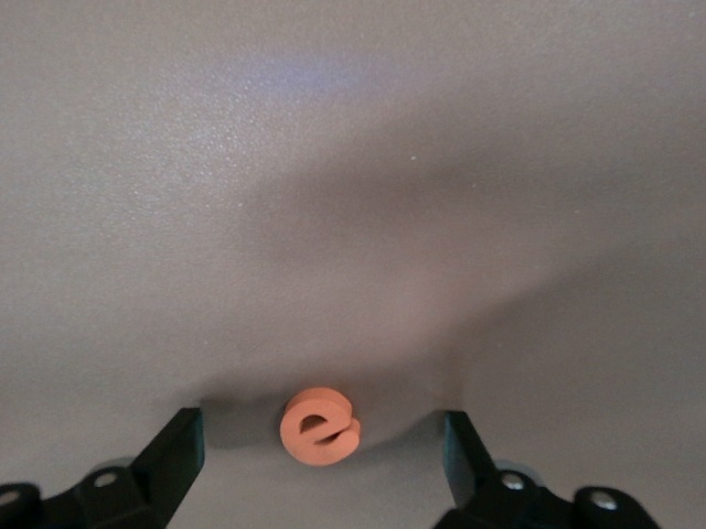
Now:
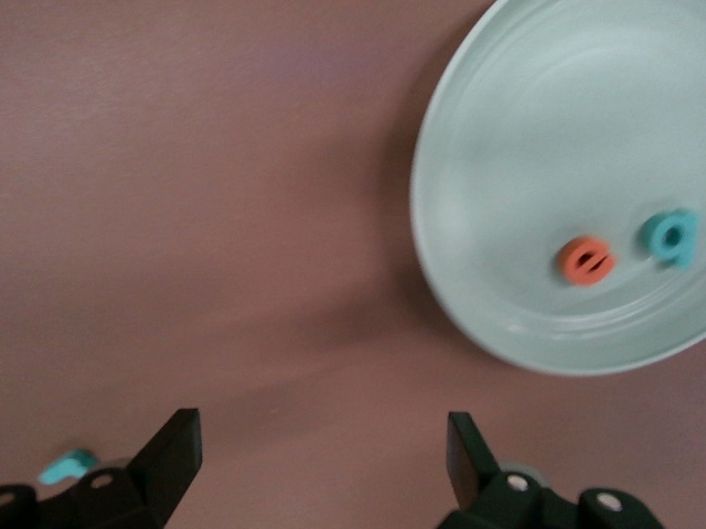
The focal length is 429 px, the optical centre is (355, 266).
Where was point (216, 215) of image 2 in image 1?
[547, 209]
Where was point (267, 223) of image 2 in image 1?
[626, 215]
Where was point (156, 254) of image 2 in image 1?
[448, 278]
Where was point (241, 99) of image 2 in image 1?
[603, 18]
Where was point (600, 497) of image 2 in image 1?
on the gripper
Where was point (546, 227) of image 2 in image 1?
out of view
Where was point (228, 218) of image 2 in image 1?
[566, 213]
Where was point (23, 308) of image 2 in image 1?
[249, 373]
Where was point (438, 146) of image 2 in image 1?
out of view
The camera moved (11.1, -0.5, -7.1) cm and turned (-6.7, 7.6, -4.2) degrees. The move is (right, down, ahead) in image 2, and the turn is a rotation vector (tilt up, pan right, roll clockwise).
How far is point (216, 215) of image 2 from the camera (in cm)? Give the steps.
In image 1: (547, 209)
Lens distortion: small
Without the rotation = (547, 209) rotated by (6.7, -7.6, 4.2) degrees = (491, 173)
Parallax in x = 491 - 216 = 275 px
Pixels from centre = 491 - 355 = 136 px
Depth = (focal length * move right - pixels from centre * move ahead) / parallax = (429 * 11.1 - 136 * (-7.1)) / 275 = (4761.9 - (-965.6)) / 275 = 5727.5 / 275 = 20.8 cm
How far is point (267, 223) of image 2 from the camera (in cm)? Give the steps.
In image 1: (626, 215)
Lens distortion: small
Without the rotation = (626, 215) rotated by (6.7, -7.6, 4.2) degrees = (561, 186)
Parallax in x = 561 - 267 = 294 px
Pixels from centre = 561 - 355 = 206 px
Depth = (focal length * move right - pixels from centre * move ahead) / parallax = (429 * 11.1 - 206 * (-7.1)) / 294 = (4761.9 - (-1462.6)) / 294 = 6224.5 / 294 = 21.2 cm
